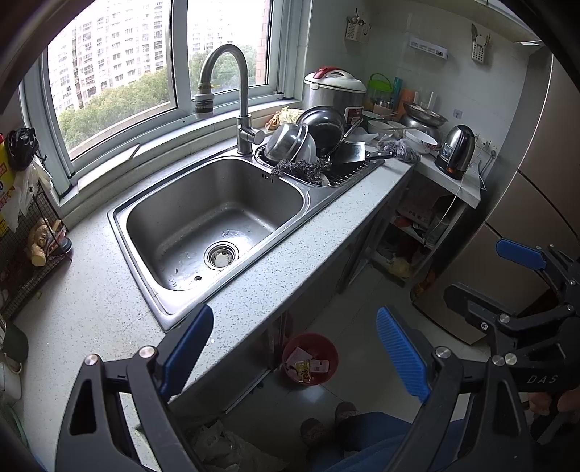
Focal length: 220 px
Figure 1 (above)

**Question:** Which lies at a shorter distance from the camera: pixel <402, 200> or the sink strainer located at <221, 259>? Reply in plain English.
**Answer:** It looks like the sink strainer located at <221, 259> is nearer.

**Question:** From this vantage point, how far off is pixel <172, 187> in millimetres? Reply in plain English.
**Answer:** Roughly 534 mm.

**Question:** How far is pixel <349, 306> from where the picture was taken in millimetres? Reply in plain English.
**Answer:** It's about 1133 mm away.

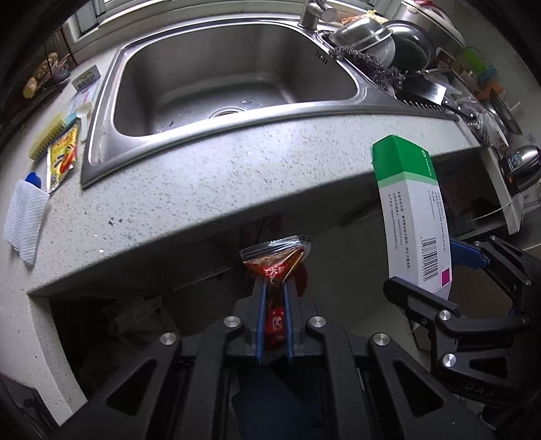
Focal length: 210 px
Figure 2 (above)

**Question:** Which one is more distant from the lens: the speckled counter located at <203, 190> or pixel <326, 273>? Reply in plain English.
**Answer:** That's pixel <326, 273>.

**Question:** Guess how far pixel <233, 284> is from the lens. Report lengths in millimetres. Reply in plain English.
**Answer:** 857 mm, roughly.

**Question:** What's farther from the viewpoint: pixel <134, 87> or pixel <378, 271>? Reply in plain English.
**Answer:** The more distant is pixel <378, 271>.

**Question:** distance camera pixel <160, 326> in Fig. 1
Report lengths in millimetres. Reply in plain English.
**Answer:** Around 278 mm.

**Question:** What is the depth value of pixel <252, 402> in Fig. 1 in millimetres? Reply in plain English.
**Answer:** About 779 mm from the camera.

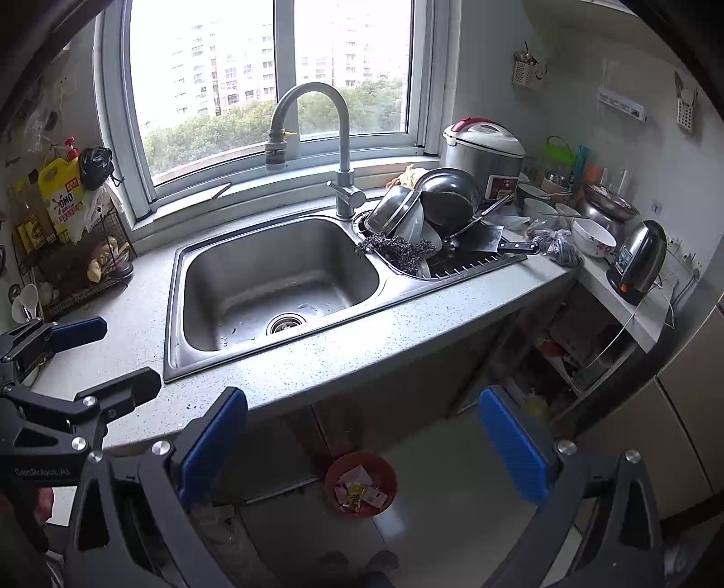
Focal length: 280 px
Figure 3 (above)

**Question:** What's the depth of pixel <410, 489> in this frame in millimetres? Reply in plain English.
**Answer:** I'd estimate 848 mm.

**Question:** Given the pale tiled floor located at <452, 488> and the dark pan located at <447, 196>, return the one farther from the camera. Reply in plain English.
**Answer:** The pale tiled floor is deeper.

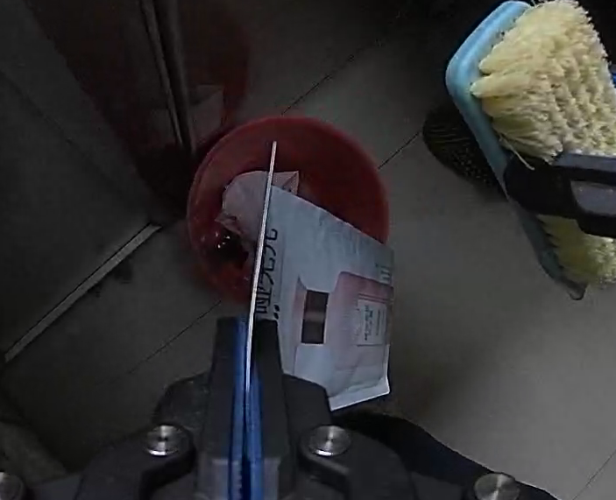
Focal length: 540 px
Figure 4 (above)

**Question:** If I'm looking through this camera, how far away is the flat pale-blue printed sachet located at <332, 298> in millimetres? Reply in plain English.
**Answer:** 151 mm or so.

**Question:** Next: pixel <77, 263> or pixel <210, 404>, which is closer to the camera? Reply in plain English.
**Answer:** pixel <210, 404>

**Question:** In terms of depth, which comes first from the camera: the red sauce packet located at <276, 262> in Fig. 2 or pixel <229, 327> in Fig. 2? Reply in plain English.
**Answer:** pixel <229, 327> in Fig. 2

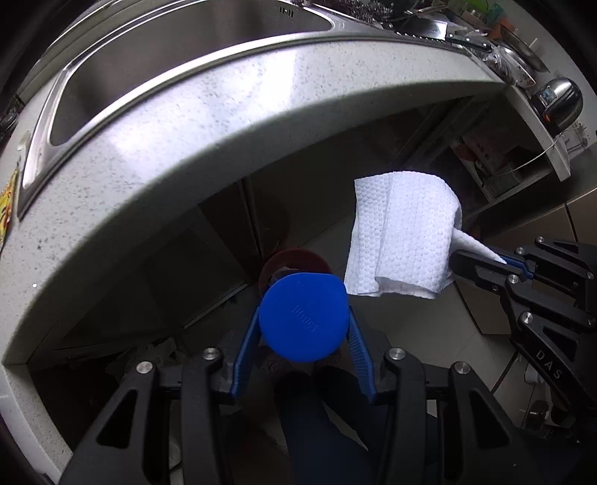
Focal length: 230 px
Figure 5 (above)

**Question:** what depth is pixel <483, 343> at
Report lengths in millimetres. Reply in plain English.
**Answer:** About 912 mm.

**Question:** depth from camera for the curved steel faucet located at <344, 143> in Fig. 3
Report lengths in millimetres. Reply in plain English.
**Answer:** About 535 mm.

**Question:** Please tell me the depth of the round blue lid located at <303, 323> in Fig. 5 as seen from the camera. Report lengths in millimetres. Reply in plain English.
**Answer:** Around 96 mm.

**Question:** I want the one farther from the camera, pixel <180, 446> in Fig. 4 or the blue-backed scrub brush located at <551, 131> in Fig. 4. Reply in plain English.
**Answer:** The blue-backed scrub brush located at <551, 131> in Fig. 4 is the more distant one.

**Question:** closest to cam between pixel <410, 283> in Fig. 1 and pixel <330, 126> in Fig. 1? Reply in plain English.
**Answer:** pixel <330, 126> in Fig. 1

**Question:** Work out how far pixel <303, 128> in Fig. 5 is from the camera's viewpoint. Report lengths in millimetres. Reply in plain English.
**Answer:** That's 142 mm.

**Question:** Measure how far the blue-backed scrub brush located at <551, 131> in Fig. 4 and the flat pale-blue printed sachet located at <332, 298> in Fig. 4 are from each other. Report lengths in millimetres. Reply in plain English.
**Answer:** Just about 75 mm.

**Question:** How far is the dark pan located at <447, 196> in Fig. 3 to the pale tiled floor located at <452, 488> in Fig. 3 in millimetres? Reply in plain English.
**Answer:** About 975 mm apart.

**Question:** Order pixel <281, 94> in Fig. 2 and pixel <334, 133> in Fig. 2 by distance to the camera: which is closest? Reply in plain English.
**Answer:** Pixel <334, 133> in Fig. 2 is closest.

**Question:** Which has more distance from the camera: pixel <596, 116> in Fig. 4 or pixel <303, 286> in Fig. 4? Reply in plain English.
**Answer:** Pixel <303, 286> in Fig. 4 is further.

